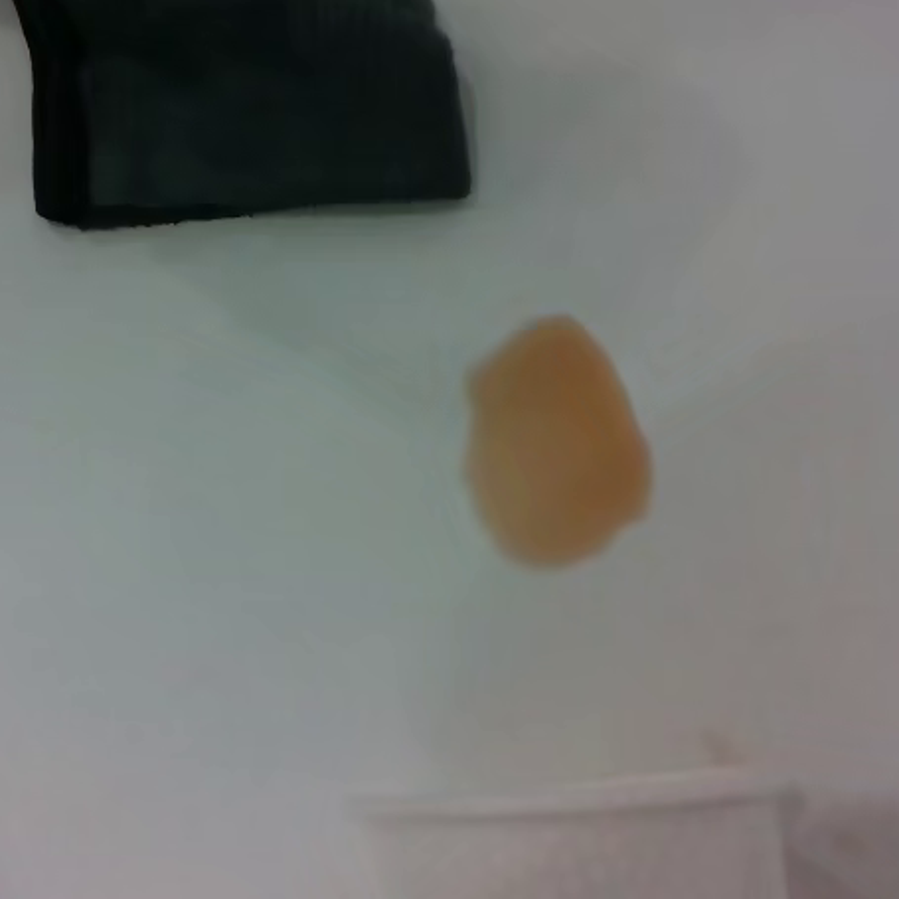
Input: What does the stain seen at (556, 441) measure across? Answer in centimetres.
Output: 3.8 cm
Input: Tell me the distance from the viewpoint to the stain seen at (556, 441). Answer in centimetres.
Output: 25.2 cm
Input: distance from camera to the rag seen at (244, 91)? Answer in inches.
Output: 11.2 in
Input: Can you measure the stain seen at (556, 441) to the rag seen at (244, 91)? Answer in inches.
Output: 4.4 in
